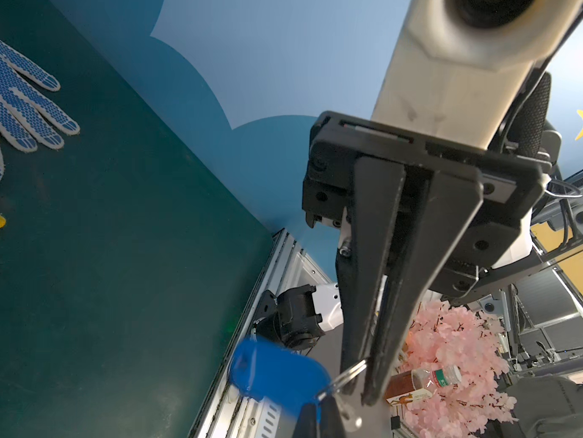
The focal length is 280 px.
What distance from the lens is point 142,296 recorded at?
1.365 feet

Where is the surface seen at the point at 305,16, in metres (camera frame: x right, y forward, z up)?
(0.028, 0.551, 0.334)

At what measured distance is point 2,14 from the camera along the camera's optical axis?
0.50 m

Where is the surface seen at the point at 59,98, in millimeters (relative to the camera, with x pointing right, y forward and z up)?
(-351, 492, 169)

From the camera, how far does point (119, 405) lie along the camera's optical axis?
1.084 ft

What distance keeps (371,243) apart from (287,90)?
0.57 m

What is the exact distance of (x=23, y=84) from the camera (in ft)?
1.49

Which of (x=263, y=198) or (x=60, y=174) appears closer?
(x=60, y=174)

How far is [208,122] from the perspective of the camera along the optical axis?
0.67 metres

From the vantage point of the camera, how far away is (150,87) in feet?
2.16

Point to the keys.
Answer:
(277,375)

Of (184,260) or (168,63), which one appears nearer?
(184,260)

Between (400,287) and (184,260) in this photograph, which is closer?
(400,287)

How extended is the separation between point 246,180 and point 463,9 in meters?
0.67

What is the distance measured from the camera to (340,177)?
0.14 metres

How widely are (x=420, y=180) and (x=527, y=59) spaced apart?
5.2 centimetres

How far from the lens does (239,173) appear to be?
0.72 m
